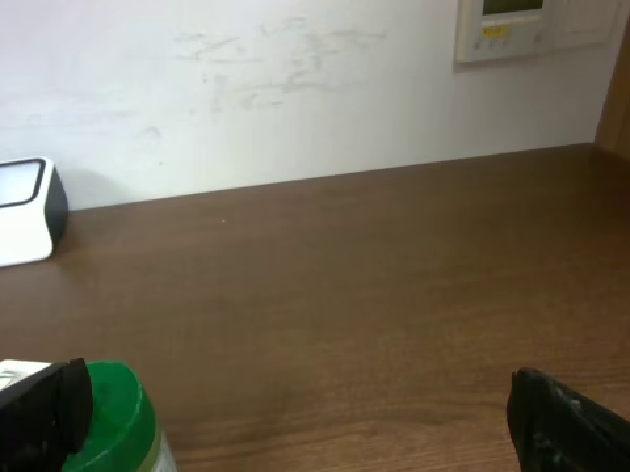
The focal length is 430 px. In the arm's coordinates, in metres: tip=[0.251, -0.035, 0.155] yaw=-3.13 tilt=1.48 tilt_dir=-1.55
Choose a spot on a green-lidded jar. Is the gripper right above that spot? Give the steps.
Green-lidded jar: at (125, 447)
Where the gripper would land: below the picture
Gap right in the picture ~ -0.082 m
Gap up in the picture ~ 0.051 m
Picture right, in the arm's axes = (cos(yaw), sin(yaw)) = (cos(-3.13), sin(-3.13)) = (-1.000, -0.012)
Picture up, in the arm's axes = (-sin(yaw), cos(yaw)) = (0.012, -1.000)
Move = gap right * picture right + gap up * picture up = -0.082 * (-1.000, -0.012) + 0.051 * (0.012, -1.000) = (0.083, -0.050) m
Goal = tip + move = (0.251, -0.035) + (0.083, -0.050) = (0.334, -0.085) m
Distance to move = sqrt(0.083**2 + (-0.050)**2) = 0.097 m
Lined up (within 0.02 m)? 0.097 >= 0.02, so no
